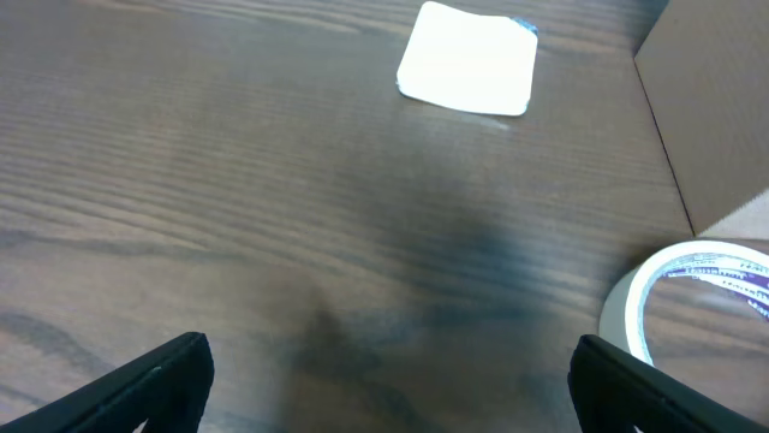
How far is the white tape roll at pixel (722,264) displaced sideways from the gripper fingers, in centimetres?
14.8 to the right
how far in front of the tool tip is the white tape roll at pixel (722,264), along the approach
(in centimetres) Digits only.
7.3
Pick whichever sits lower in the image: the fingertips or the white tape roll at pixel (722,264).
the fingertips
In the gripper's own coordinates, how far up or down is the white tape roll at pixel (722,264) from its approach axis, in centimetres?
2.1 down
